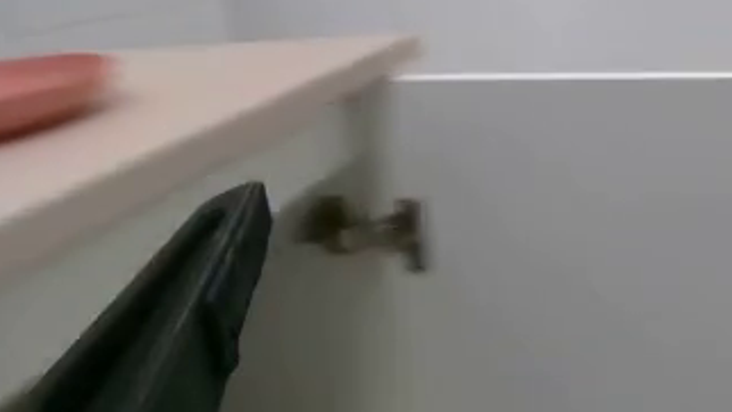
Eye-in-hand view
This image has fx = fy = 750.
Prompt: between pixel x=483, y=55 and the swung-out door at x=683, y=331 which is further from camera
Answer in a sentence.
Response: That's pixel x=483, y=55.

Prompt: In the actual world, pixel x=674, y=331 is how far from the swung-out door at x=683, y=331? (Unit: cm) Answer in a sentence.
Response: The distance is about 0.7 centimeters.

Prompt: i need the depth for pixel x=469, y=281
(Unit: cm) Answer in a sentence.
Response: It's about 58.4 centimeters away.

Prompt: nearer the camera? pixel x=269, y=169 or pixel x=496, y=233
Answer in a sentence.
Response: Pretty sure it's pixel x=269, y=169.

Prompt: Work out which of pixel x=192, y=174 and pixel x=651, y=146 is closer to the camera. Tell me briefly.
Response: Closer: pixel x=192, y=174

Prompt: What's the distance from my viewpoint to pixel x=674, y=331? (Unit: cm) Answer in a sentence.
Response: Its depth is about 54.2 centimeters.

